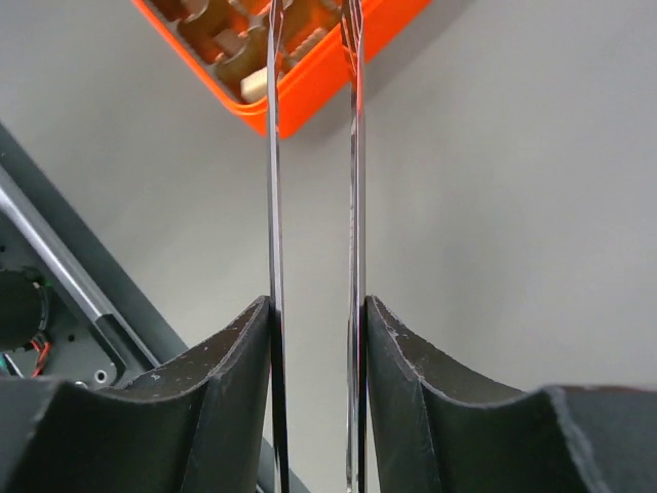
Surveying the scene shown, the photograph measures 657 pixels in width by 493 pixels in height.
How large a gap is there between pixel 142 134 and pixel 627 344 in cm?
37.8

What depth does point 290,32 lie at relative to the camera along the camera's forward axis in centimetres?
28.0

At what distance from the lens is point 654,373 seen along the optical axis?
24.4 centimetres

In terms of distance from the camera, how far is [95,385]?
312 millimetres

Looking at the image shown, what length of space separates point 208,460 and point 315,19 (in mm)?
293

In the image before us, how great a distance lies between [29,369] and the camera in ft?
1.066

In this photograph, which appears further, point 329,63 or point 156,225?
point 156,225

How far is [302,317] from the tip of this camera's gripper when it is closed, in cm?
14.5

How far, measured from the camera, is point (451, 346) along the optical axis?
0.881 feet

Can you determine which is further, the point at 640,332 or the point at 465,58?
the point at 465,58

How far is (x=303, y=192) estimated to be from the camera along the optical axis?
11.59 inches

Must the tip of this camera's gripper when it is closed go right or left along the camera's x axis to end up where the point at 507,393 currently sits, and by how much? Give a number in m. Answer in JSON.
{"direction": "right", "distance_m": 0.033}

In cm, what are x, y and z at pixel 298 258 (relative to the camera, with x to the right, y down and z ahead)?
(-2.2, 0.6, 29.3)

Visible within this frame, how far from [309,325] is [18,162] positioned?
0.299 metres

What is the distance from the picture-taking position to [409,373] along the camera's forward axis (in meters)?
0.080

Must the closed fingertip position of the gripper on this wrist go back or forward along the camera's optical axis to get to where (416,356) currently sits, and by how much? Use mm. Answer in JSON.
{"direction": "back", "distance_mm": 59}

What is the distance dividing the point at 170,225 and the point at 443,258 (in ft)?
0.682

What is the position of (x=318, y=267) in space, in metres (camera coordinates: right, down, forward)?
(-0.007, 0.013, 0.290)

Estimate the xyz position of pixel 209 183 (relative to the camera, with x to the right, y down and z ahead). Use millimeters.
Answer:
(-91, -51, 310)

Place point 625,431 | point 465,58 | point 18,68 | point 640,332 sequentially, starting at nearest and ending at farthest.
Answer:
point 625,431, point 640,332, point 465,58, point 18,68

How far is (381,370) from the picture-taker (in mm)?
103

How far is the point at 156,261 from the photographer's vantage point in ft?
1.038

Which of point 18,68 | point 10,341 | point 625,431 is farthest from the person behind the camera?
point 18,68

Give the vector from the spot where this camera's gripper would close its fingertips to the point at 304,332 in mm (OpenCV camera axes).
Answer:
(-14, 39, 141)

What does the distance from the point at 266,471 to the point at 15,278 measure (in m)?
0.242

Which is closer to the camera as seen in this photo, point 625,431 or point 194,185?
point 625,431

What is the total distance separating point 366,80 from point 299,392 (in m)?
0.230
